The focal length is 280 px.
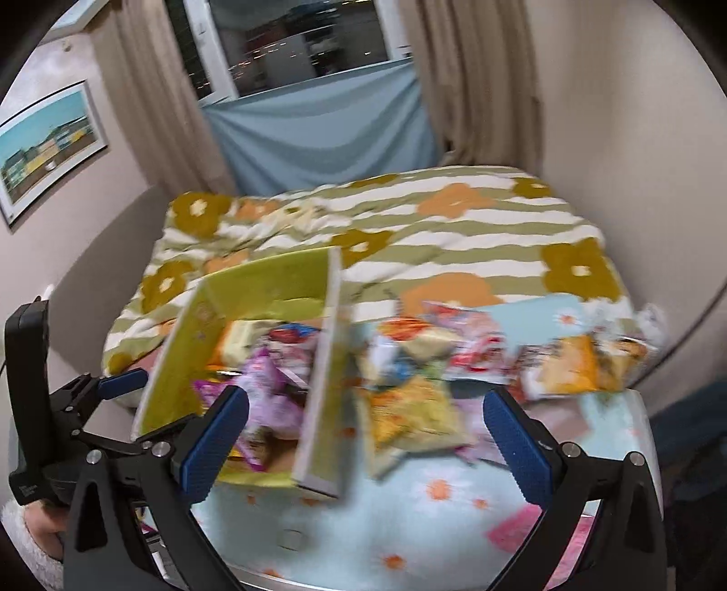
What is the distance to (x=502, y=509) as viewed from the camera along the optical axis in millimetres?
220

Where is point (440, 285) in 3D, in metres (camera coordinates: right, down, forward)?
(0.198, -0.062, 0.706)

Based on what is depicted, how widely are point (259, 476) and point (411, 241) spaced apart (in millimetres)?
747

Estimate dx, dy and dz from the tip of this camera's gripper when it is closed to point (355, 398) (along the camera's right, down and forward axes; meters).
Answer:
(-0.013, 0.081, 0.229)

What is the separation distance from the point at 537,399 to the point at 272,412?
0.291m

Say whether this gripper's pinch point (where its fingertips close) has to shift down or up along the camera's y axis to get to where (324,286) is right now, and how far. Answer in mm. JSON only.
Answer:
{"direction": "up", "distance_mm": 72}

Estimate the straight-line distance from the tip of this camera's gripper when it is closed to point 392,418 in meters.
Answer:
0.151

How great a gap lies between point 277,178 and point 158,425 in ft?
5.078

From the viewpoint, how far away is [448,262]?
76.7 cm

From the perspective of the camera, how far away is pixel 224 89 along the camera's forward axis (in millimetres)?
1028

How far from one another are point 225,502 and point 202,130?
5.039 feet

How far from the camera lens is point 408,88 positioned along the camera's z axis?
1.103 metres

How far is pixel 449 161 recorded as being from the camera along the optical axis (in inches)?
47.37

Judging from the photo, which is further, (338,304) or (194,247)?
(194,247)

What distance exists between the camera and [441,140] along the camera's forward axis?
118.1 cm

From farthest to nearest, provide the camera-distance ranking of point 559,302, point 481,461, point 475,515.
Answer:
1. point 559,302
2. point 481,461
3. point 475,515

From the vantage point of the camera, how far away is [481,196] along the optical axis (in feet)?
3.041

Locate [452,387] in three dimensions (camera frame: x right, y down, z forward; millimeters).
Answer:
(112, 98, 333)

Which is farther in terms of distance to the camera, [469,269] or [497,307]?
[469,269]

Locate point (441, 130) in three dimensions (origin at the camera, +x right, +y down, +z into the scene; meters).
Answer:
(0.381, -0.883, 1.129)

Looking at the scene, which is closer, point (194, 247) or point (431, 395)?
point (431, 395)

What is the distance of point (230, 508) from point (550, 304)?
0.571 metres

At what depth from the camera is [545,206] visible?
32.46 inches

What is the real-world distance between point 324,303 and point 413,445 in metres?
0.271

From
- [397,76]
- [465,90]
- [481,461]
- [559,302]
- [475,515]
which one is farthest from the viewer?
[397,76]

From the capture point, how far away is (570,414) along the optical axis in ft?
0.783

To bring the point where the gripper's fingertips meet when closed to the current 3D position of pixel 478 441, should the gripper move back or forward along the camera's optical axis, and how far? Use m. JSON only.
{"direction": "forward", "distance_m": 0.113}
